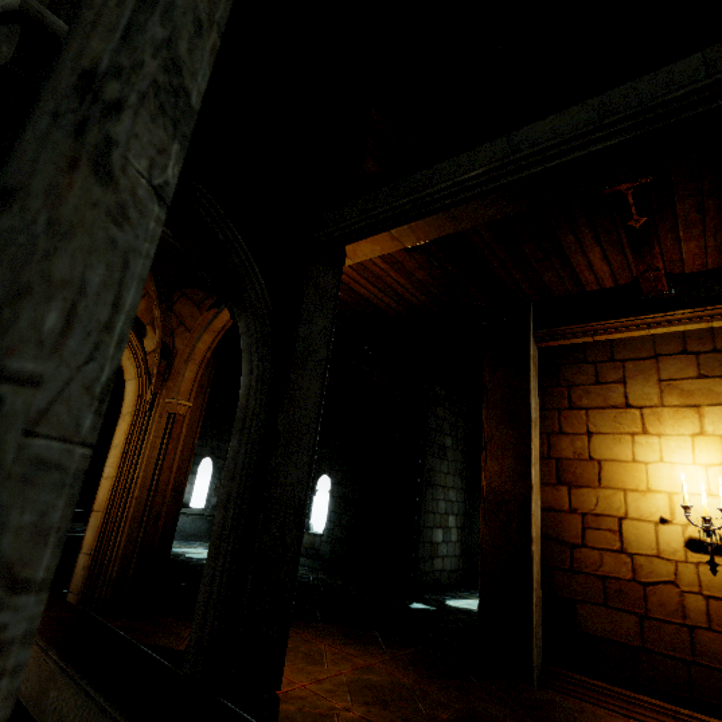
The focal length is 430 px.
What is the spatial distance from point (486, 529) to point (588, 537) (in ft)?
4.20

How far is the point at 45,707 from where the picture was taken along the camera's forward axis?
4385mm

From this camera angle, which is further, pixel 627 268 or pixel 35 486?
pixel 627 268

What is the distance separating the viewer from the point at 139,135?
0.38 m

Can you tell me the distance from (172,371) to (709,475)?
288 inches

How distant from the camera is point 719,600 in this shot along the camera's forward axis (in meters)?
4.87

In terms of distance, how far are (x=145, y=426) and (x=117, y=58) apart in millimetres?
6927

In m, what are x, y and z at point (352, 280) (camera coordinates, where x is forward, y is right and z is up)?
(6.98, -0.15, 1.31)

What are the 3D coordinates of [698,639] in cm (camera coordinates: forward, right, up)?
(487, 367, -304)

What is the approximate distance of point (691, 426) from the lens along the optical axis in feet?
18.0

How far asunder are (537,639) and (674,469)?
2.73 metres

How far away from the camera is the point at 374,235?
15.9 ft

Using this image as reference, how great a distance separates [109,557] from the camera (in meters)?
5.89

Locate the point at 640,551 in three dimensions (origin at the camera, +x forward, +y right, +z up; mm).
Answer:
(5404, 3399, -2329)

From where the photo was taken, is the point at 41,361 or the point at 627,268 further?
the point at 627,268

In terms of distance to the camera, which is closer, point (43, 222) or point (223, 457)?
point (43, 222)

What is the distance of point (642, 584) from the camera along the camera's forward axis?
5297mm

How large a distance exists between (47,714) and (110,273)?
617cm

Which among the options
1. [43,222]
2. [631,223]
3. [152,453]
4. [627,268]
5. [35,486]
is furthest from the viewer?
[152,453]

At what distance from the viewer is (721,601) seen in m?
4.86

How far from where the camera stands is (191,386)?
6954mm

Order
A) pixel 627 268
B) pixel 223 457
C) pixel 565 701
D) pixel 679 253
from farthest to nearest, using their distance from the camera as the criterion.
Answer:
pixel 223 457, pixel 627 268, pixel 679 253, pixel 565 701

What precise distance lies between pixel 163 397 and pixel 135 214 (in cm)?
684
